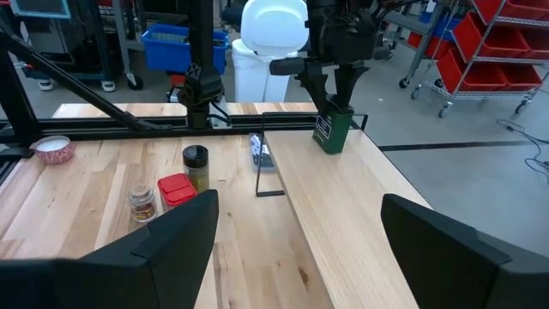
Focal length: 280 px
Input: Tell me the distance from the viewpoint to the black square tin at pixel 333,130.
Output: The camera depth at the black square tin at pixel 333,130 is 0.44 m.
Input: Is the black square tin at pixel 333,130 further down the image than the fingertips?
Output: No.
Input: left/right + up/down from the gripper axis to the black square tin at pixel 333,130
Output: To line the gripper up with the black square tin at pixel 333,130 in its own frame, it should move 0.08 m right and 0.06 m down.
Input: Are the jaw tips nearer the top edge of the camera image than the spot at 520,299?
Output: Yes.
